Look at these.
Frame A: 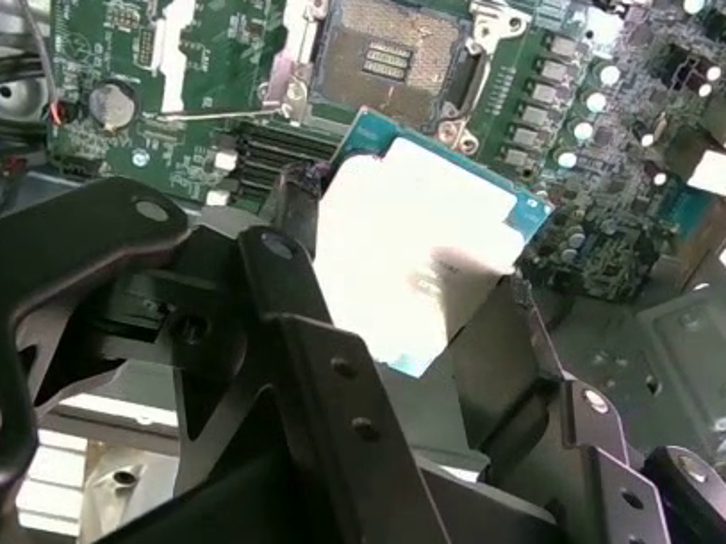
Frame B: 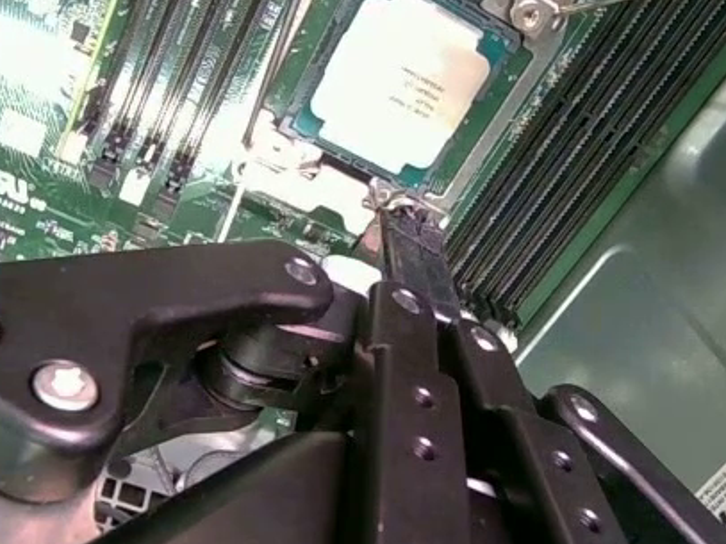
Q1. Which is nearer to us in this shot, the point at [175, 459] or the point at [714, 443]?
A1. the point at [714, 443]

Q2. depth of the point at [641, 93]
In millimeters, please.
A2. roughly 223mm

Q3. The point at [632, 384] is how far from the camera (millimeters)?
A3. roughly 211mm

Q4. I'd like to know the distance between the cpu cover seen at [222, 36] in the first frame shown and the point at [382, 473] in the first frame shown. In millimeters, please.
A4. roughly 267mm

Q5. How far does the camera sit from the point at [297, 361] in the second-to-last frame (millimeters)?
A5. roughly 85mm

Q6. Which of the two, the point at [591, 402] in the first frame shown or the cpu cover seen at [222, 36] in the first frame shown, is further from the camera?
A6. the cpu cover seen at [222, 36] in the first frame shown

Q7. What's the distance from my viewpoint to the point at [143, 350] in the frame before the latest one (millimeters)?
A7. roughly 107mm

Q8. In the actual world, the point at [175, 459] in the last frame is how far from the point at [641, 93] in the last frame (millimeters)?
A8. roughly 231mm

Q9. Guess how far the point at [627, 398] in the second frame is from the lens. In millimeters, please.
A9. roughly 210mm

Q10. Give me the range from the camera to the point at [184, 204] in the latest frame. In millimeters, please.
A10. roughly 232mm

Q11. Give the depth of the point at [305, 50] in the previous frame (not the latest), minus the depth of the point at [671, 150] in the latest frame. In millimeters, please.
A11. 64mm

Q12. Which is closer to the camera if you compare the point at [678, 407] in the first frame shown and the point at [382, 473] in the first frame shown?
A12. the point at [382, 473] in the first frame shown

